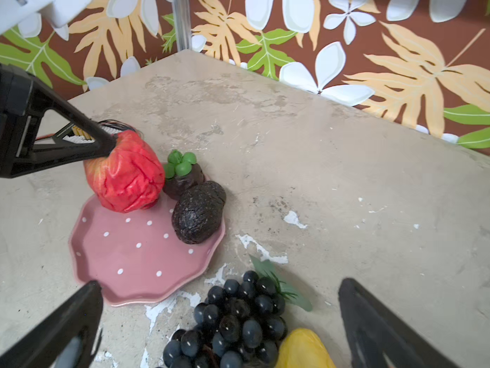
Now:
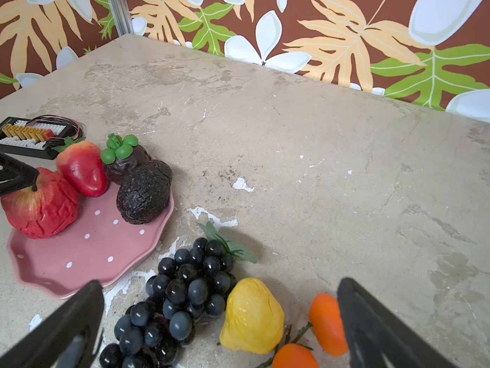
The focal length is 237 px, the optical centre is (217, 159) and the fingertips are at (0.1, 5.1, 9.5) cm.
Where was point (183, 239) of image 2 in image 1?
[230, 267]
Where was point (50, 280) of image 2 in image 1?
[102, 283]
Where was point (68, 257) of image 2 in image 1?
[120, 263]
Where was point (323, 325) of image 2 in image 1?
out of view
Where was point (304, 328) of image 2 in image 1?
out of view
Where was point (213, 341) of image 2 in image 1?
out of view
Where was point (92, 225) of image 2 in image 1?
[144, 235]
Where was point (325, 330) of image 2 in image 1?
out of view
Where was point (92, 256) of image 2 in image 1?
[141, 267]
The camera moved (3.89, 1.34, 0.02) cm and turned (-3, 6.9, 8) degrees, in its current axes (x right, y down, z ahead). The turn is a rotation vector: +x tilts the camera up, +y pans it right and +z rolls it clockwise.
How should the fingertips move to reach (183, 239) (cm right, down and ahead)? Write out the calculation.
Match in image 1: (230, 267)
Lens distortion: small
Without the rotation = (230, 267) rotated by (3, -6.9, -8) degrees = (215, 251)
Disparity in x = 215 - 183 = 32 px
Pixels from centre = 215 - 217 = -2 px
Depth = (focal length * move right - pixels from centre * move ahead) / disparity = (237 * 3.89 - (-2) * 0.02) / 32 = (921.93 - (-0.04)) / 32 = 921.97 / 32 = 28.8 cm
Right of the camera ≈ -4.1 cm
Down from the camera ≈ 9.1 cm
Offset = (right, down, depth) - fingertips = (-4.1, 9.1, 28.8) - (0.1, 5.1, 9.5) = (-4.2, 4.0, 19.3) cm
Would the fingertips close on that exact spot? no
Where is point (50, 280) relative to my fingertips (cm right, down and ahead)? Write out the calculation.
Match in image 1: (102, 283)
Lens distortion: small
Without the rotation = (102, 283) rotated by (3, -6.9, -8) degrees = (87, 292)
Disparity in x = 87 - 50 = 37 px
Pixels from centre = 87 - 217 = -130 px
Depth = (focal length * move right - pixels from centre * move ahead) / disparity = (237 * 3.89 - (-130) * 0.02) / 37 = (921.93 - (-2.6)) / 37 = 924.53 / 37 = 25.0 cm
Right of the camera ≈ -17.7 cm
Down from the camera ≈ 11.9 cm
Offset = (right, down, depth) - fingertips = (-17.7, 11.9, 25.0) - (0.1, 5.1, 9.5) = (-17.8, 6.8, 15.5) cm
Would the fingertips close on that exact spot? no
